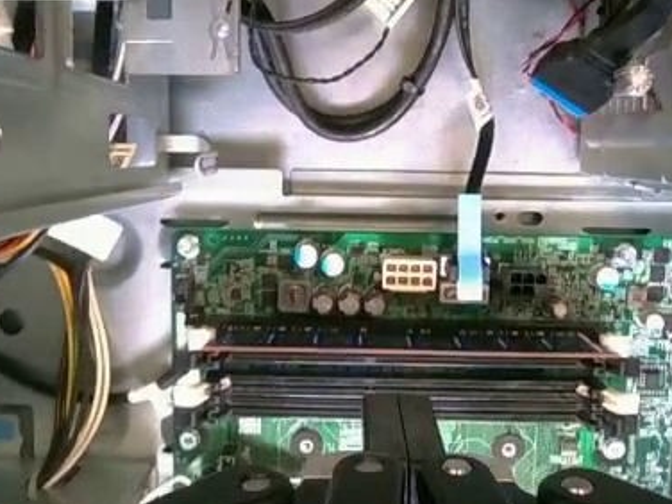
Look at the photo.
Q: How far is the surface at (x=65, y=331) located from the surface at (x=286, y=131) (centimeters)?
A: The distance from the surface at (x=65, y=331) to the surface at (x=286, y=131) is 11.2 cm.
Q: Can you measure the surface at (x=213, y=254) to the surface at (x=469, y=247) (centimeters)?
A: A string stretched from the surface at (x=213, y=254) to the surface at (x=469, y=247) would measure 9.1 cm.
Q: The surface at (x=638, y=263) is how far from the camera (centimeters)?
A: The distance between the lens and the surface at (x=638, y=263) is 25.2 cm.
